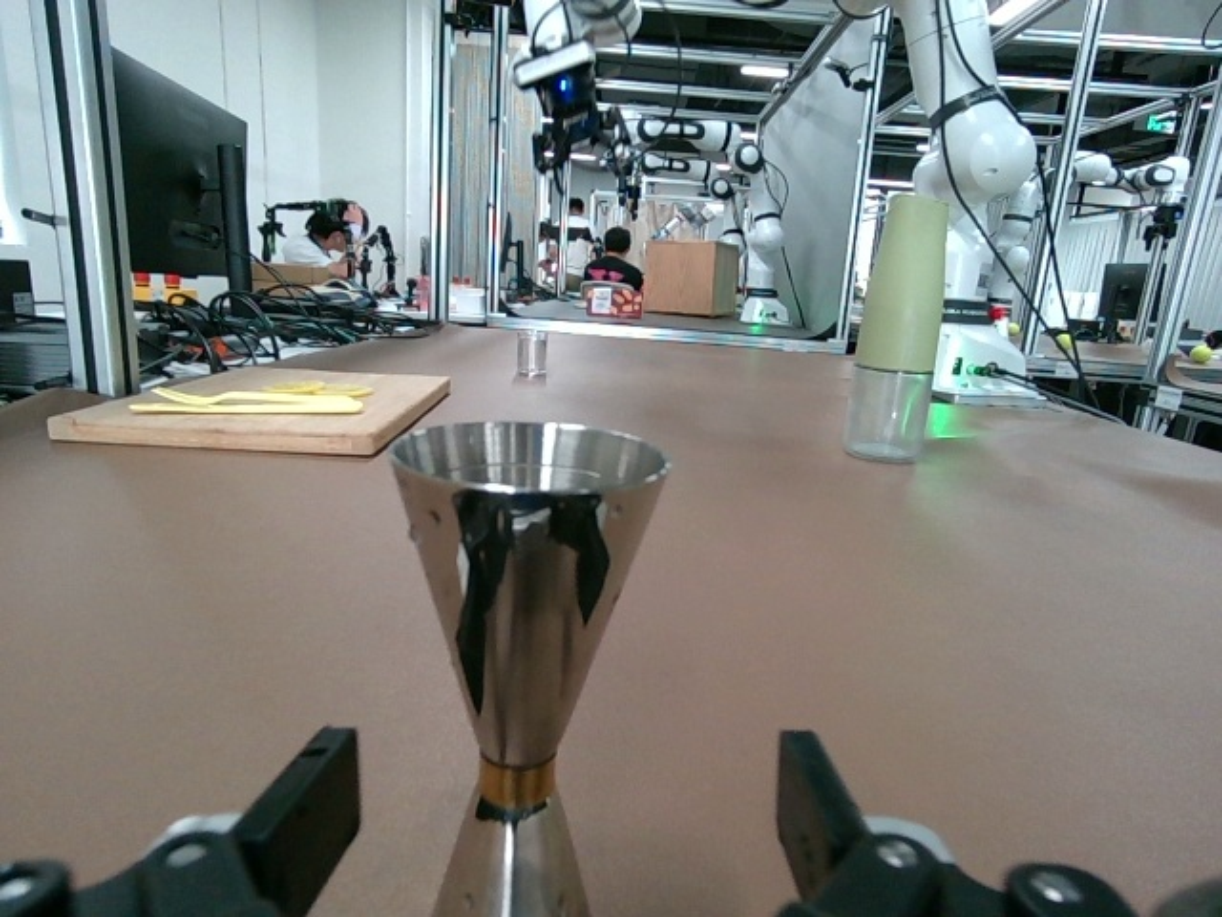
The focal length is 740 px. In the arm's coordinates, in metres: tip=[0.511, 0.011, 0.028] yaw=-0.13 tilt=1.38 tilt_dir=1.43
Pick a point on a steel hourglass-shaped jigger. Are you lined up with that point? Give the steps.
Steel hourglass-shaped jigger: at (526, 610)
Spot straight below the gripper: (568, 827)
Offset right in the image ≈ -0.008 m
Offset up in the image ≈ -0.024 m (measured in the arm's xy plane; from this camera angle, the point appears above the landing spot)
Image right, in the arm's axes = (cos(yaw), sin(yaw)) = (cos(-0.13), sin(-0.13)) = (0.992, -0.130)
Image up, in the arm's axes = (-sin(yaw), cos(yaw)) = (0.130, 0.992)
Move = offset right * image right + offset up * image up = -0.008 * (0.992, -0.130) + (-0.024) * (0.130, 0.992) = (-0.011, -0.023) m
Goal = tip + move = (0.511, 0.011) + (-0.011, -0.023) = (0.500, -0.012) m
Distance to move = sqrt((-0.011)^2 + (-0.023)^2) = 0.025 m
Lined up (within 0.02 m)? 0.025 >= 0.02, so no
